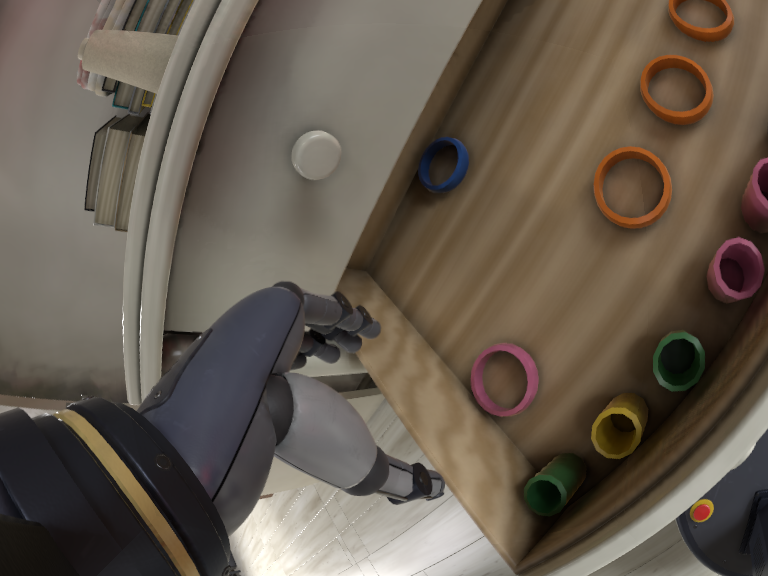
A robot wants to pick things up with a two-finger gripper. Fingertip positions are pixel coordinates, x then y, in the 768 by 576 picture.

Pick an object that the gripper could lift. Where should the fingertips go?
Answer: [[489, 341], [538, 407]]

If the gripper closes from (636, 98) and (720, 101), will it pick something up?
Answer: Yes

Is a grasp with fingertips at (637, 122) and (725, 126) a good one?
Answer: No

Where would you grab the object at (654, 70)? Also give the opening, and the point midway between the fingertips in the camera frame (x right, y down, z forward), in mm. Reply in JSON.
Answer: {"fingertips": [[634, 92], [720, 93]], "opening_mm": 90, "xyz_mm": [268, -179, 186]}

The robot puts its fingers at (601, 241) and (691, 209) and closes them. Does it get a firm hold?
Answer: No

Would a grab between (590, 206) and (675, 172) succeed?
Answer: Yes

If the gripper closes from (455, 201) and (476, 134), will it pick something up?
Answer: No

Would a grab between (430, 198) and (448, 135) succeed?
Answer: Yes

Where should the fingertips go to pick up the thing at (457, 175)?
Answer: [[429, 197], [462, 135]]

